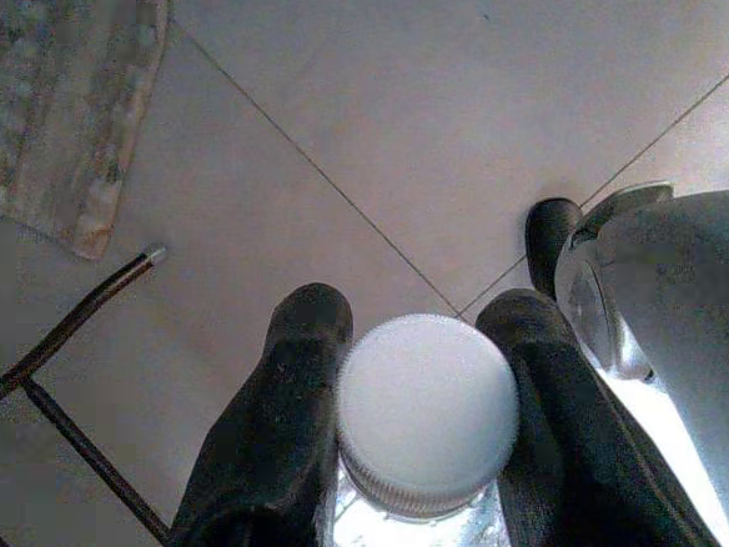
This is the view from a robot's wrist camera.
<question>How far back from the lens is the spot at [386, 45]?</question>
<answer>58.2 centimeters.</answer>
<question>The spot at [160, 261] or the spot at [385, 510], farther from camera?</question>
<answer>The spot at [160, 261].</answer>
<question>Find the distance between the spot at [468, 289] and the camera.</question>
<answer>61.4 centimeters.</answer>
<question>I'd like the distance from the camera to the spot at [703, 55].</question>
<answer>52.0 centimeters.</answer>
